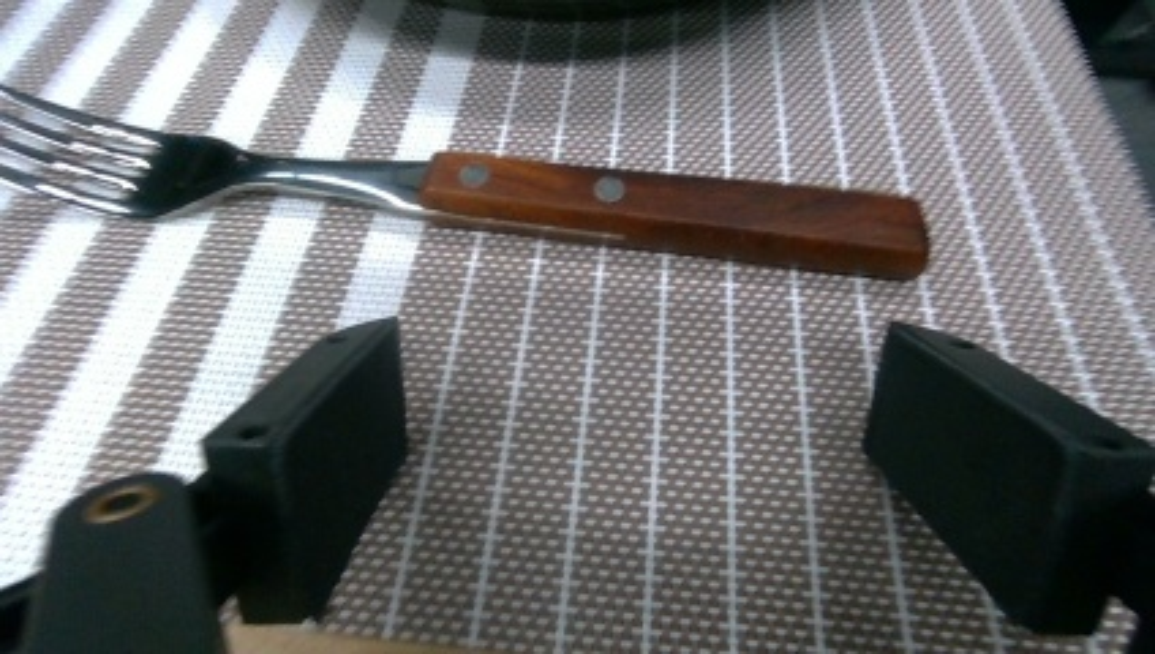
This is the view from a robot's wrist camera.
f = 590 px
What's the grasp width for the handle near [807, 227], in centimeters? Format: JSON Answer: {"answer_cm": 1.5}
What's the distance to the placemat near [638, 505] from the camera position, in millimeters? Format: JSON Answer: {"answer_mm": 97}
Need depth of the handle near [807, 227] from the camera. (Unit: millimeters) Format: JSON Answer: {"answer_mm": 111}
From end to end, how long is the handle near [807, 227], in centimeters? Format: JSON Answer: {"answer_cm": 9.7}
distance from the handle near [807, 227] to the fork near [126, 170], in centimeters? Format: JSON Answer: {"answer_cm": 14.4}
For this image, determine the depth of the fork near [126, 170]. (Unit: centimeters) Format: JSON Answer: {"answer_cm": 12.8}
